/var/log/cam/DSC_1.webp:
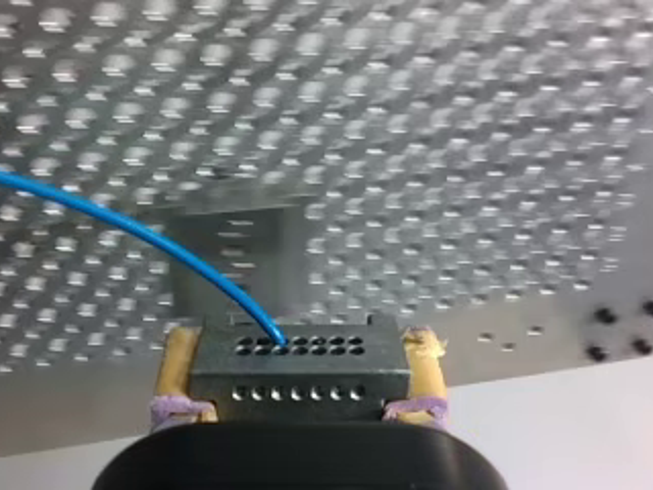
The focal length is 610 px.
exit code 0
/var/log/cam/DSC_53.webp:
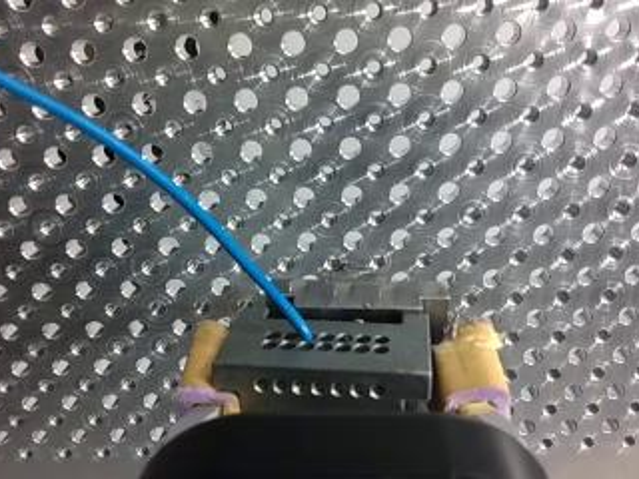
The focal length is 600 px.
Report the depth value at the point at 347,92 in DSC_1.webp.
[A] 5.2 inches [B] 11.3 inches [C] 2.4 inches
[B] 11.3 inches
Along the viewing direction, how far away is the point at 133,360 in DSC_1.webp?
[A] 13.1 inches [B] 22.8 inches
[A] 13.1 inches
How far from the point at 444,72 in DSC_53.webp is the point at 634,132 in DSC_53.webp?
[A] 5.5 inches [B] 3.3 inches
[B] 3.3 inches
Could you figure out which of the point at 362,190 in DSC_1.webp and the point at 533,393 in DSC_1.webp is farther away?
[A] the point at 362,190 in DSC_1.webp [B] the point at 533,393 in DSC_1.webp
[B] the point at 533,393 in DSC_1.webp
